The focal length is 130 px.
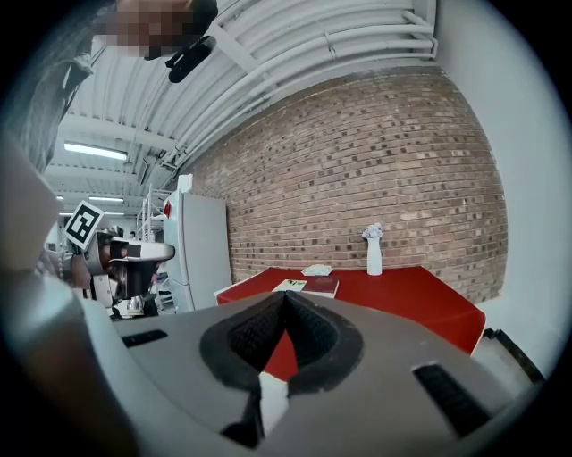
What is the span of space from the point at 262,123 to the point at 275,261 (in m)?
1.50

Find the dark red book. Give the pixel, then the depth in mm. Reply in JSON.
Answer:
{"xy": [321, 286], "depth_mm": 605}

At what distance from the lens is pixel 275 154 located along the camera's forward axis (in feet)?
3.98

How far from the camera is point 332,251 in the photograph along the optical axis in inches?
38.38

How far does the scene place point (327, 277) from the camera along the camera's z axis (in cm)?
71.9

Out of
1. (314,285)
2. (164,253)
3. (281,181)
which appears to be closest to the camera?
(164,253)

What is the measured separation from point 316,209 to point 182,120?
2.41 m

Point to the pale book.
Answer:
[290,286]

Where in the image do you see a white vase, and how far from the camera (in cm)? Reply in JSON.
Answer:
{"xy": [374, 250], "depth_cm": 73.8}

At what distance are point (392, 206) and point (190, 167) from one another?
3.04m

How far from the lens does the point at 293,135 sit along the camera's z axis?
111.9cm

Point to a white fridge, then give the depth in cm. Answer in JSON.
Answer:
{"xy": [203, 253], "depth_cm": 115.5}

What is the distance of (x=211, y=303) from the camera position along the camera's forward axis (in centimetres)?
113.4

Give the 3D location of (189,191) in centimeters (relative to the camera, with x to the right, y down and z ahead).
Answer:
(-95.4, -35.7, 117.3)

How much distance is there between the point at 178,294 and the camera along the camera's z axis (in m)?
1.06

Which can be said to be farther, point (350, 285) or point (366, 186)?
point (366, 186)

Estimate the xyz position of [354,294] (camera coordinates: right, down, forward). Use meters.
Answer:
(0.330, 0.320, 0.563)

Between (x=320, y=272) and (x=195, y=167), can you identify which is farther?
(x=195, y=167)

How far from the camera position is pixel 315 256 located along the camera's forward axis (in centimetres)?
103.5

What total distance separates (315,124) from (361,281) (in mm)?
1280

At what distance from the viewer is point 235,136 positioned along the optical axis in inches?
59.71
